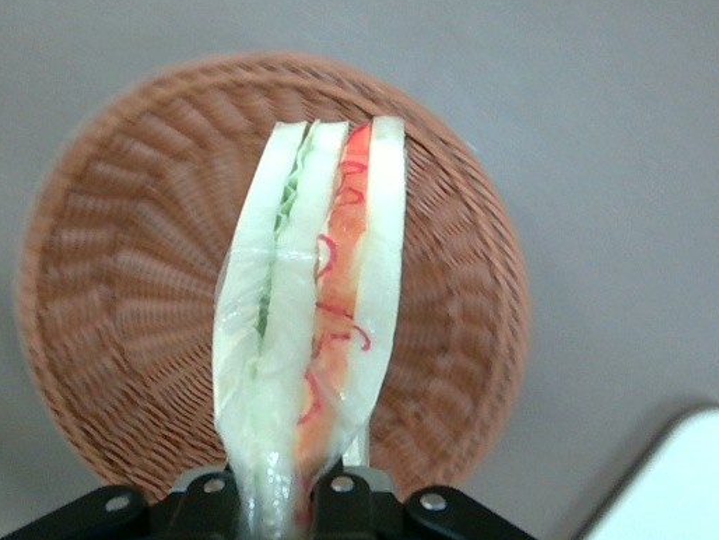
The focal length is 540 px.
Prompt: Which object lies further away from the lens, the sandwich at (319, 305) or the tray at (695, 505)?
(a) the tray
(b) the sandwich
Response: a

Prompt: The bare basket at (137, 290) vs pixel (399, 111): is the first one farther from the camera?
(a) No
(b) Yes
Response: b

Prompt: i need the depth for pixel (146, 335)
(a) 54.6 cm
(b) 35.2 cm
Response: b

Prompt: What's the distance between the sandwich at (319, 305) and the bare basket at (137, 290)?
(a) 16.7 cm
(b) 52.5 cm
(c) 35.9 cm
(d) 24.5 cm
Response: d

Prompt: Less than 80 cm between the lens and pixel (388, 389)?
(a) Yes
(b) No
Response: a

